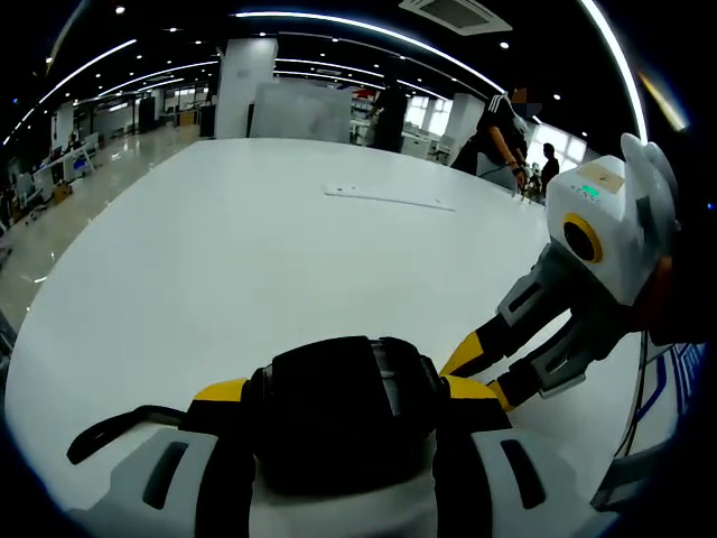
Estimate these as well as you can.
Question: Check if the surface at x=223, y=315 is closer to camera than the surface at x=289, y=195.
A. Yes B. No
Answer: A.

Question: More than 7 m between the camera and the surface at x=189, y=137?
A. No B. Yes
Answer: A.

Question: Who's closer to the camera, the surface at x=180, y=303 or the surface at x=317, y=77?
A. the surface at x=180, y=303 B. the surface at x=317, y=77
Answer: A.

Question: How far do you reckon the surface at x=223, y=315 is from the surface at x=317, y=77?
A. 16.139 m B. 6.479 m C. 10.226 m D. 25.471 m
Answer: B.

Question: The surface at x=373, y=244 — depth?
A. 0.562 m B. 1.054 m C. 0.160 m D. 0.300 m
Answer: D.

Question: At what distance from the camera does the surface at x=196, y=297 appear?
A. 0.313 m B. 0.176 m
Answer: B.

